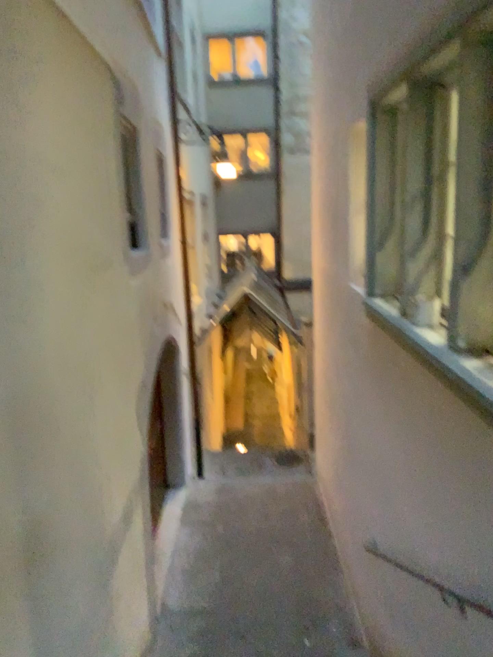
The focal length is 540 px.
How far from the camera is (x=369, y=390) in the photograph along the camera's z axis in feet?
11.6

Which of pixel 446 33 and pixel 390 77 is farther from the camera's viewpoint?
pixel 390 77

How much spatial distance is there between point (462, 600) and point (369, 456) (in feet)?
5.02

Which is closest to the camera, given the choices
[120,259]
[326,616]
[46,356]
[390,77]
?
[46,356]

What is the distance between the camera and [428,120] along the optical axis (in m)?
2.58

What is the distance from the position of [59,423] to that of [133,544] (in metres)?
1.97

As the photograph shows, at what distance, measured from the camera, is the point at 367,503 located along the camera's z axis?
3686 mm

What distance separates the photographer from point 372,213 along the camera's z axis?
3.56 m

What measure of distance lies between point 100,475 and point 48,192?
1531mm

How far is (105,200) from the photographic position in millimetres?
3295

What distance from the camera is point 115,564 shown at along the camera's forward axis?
10.9 ft

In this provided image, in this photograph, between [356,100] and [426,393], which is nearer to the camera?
[426,393]

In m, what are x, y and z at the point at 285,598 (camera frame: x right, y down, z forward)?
(0.35, 2.43, 4.74)

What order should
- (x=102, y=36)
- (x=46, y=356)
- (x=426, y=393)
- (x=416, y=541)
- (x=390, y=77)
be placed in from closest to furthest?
(x=46, y=356)
(x=426, y=393)
(x=416, y=541)
(x=390, y=77)
(x=102, y=36)

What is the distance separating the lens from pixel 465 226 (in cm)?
211

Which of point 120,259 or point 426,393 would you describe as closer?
point 426,393

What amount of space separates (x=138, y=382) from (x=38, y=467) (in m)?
2.20

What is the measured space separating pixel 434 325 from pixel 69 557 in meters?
1.89

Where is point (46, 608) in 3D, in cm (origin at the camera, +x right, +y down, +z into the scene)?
(-77, 111, 209)

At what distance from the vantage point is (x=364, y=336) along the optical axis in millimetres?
3584

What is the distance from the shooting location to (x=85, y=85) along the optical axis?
9.53 feet

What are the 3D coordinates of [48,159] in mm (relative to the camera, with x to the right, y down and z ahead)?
(-829, -684, 2279)

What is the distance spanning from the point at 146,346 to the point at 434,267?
2.83 metres
